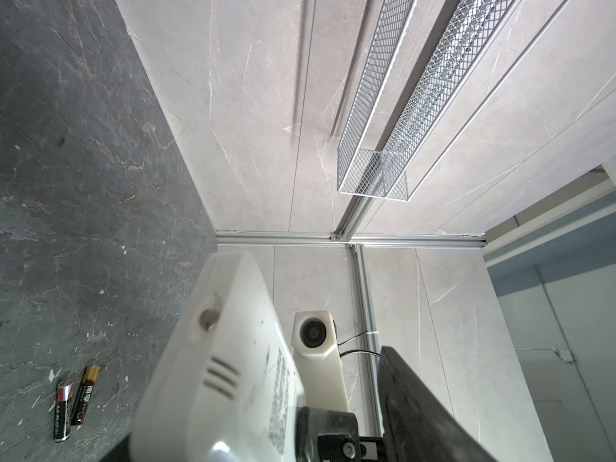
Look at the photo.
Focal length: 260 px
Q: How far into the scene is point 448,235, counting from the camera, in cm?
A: 95.6
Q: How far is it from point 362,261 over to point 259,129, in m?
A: 0.560
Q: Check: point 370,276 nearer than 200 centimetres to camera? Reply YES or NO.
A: YES
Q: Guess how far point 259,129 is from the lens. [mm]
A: 475
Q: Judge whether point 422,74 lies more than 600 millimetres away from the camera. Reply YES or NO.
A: NO
